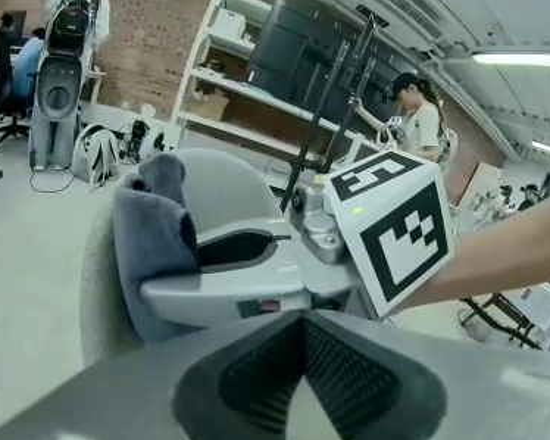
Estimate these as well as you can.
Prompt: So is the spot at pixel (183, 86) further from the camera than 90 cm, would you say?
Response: Yes.

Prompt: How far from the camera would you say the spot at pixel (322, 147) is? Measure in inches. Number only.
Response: 111.6

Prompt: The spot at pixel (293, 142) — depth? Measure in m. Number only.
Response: 2.766

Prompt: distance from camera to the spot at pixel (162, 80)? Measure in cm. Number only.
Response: 219.8

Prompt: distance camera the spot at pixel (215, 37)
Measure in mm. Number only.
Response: 1693

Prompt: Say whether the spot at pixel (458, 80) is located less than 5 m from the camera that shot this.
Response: Yes.

